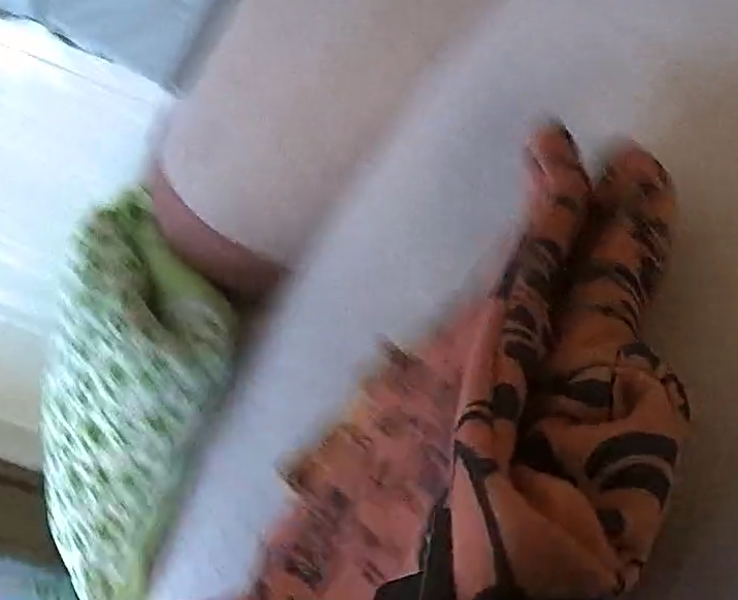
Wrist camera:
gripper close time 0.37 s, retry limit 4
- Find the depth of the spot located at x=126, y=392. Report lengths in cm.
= 77
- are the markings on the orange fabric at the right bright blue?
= No, the markings on the orange fabric are black.
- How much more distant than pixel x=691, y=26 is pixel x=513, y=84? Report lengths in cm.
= 16
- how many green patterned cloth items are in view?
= There is one green patterned cloth item, on the left.
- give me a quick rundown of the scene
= It's a blurry, tilted close-up of some patterned fabric on a pale surface. Orange cloth with black markings is bunched up on the right, and a green and white patterned piece sits on the left. A broad pale shape cuts diagonally between them.
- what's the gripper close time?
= 0.37 s
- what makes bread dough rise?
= Yeast, which gives off carbon dioxide
